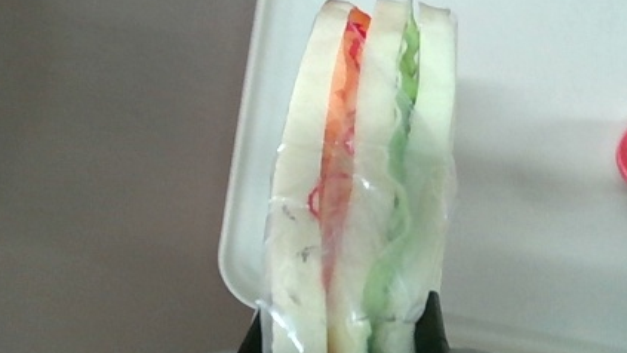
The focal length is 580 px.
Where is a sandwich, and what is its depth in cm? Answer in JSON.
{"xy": [362, 180], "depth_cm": 14.3}
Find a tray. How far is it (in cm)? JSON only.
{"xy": [589, 34], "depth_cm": 33.7}
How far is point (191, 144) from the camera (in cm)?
36.4
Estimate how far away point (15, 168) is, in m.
0.371
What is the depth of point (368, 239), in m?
0.136
